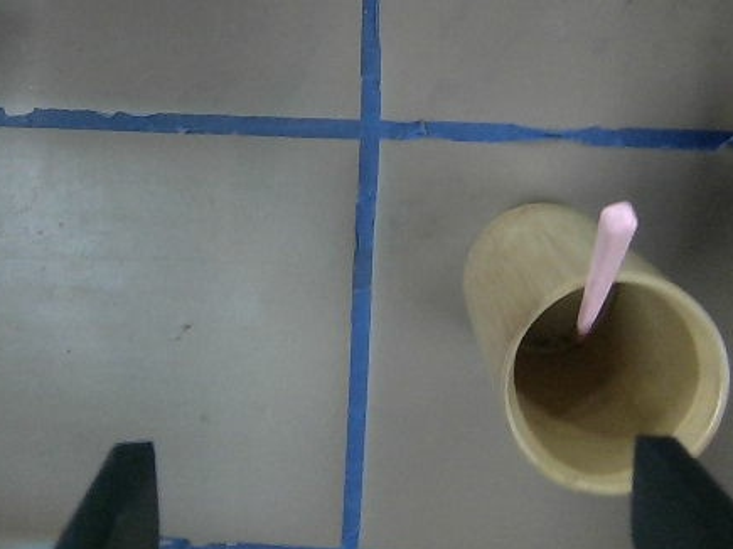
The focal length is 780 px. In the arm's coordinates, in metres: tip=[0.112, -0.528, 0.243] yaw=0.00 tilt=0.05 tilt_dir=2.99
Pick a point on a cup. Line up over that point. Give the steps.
Cup: at (649, 373)
Going straight down, the gripper lands at: (379, 247)
Error right in the picture ≈ 0.110 m
Error up in the picture ≈ -0.038 m
Picture right, in the arm's axes = (cos(yaw), sin(yaw)) = (cos(0.00), sin(0.00)) = (1.000, 0.000)
Picture up, in the arm's axes = (-sin(yaw), cos(yaw)) = (0.000, 1.000)
Move = error right * picture right + error up * picture up = 0.110 * (1.000, 0.000) + (-0.038) * (0.000, 1.000) = (0.110, -0.038) m
Goal = tip + move = (0.112, -0.528) + (0.110, -0.038) = (0.222, -0.566) m
Distance to move = sqrt(0.110^2 + (-0.038)^2) = 0.116 m
Lined up before the move (within 0.02 m)? 0.116 >= 0.02, so no
